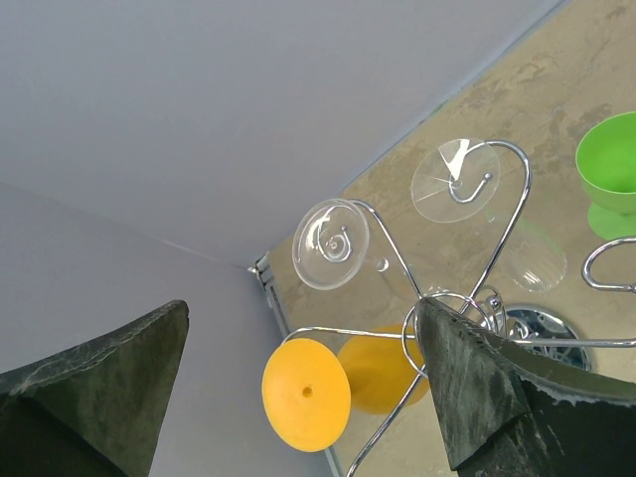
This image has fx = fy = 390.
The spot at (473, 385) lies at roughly 3.8 inches from the camera.
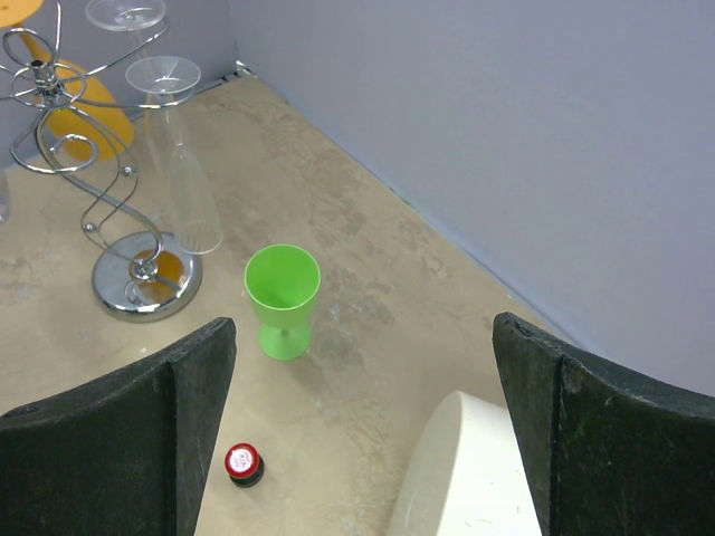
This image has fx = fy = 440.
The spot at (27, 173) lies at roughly 27.8 inches from the camera.
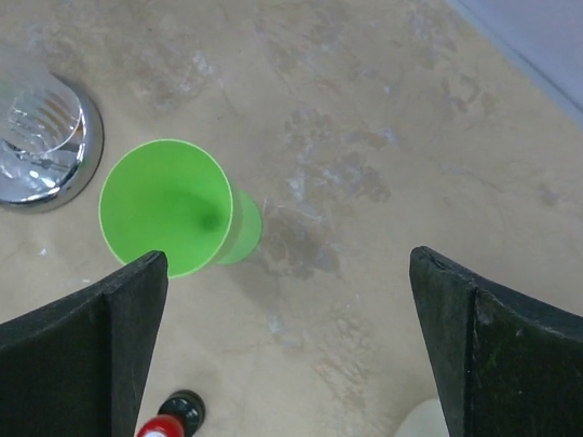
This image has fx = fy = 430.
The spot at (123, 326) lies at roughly 4.4 inches from the camera.
